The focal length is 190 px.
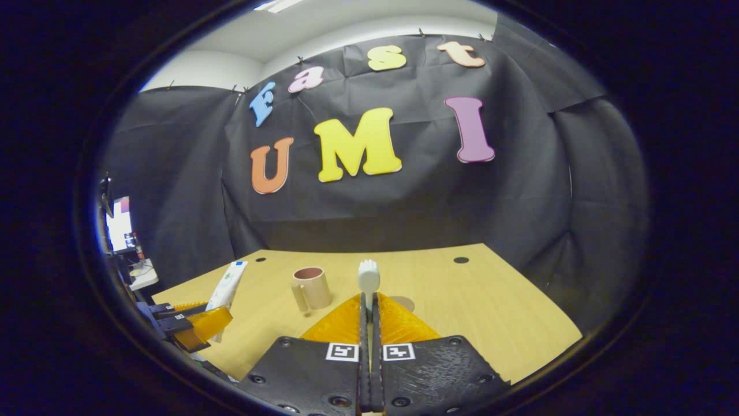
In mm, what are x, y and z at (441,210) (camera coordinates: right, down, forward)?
(260, -10, 650)

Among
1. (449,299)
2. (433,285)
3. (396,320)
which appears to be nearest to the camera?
(396,320)

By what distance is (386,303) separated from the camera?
0.413 feet

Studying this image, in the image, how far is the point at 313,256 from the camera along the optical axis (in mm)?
766

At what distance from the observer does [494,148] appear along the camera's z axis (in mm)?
532

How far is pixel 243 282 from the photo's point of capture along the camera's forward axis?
0.479 m

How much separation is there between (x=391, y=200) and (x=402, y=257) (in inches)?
9.62

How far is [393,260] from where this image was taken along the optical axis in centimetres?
62.0

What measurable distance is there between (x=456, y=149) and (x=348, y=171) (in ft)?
1.433

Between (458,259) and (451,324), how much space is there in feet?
1.053

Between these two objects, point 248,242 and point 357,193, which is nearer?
point 357,193

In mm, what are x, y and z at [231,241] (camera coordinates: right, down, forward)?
(-929, 217, 956)

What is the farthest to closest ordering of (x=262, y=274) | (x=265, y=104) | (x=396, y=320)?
(x=265, y=104), (x=262, y=274), (x=396, y=320)

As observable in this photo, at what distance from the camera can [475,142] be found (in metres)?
0.546

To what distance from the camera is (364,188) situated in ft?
2.356

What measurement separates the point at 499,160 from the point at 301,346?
29.48 inches

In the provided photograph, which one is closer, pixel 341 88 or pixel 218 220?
pixel 341 88

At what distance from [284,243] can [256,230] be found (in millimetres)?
232

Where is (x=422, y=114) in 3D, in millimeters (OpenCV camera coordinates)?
(199, -438, 615)

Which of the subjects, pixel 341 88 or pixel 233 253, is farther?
pixel 233 253

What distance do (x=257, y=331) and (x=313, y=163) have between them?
2.474 ft

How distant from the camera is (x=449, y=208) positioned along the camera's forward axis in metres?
0.639

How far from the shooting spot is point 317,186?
78.0 cm
